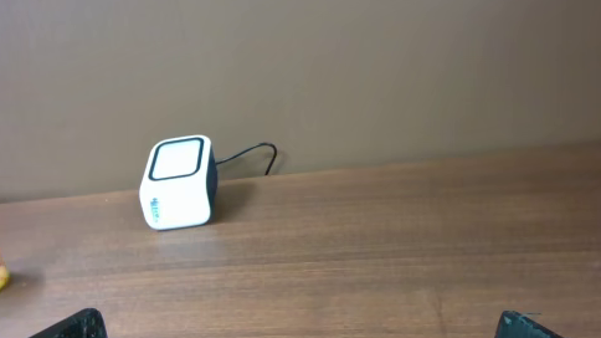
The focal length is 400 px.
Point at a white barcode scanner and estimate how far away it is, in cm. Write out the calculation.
Location: (181, 177)
Edges: (140, 187), (217, 177)
Size in the image = √((217 − 140)² + (187 − 177)²) = 78 px
Actual size ≈ 9.8 cm
Depth = focal length × actual size / size in the image = 400 × 9.8 / 78 = 50.3 cm
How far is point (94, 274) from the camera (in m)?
0.47
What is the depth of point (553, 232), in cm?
41.0
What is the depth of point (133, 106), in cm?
63.3
